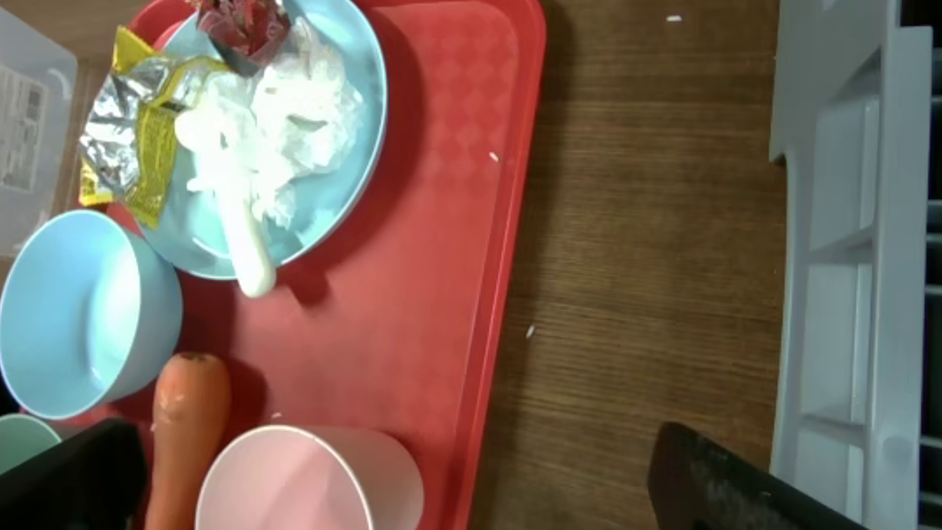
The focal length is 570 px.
> How far is the red tray at column 364, row 348 beyond where the jaws currently end, along the gripper axis? In m, please.
0.173 m
> How far is the orange carrot at column 193, row 383 beyond where the jaws currently end, along the gripper axis? In m, please.
0.159 m
> How far is the glossy round plate at column 189, row 240 beyond where the jaws currently end, along the gripper axis? In m, please.
0.244 m
> Which way is the orange carrot at column 193, row 383 from the gripper, left or right?
Left
> Determine if the glossy round plate at column 189, row 240 is positioned left of the end effector.
Yes
> left/right distance from the fingertips to the red tray at column 364, row 348
In m, please.
Left by 0.015 m
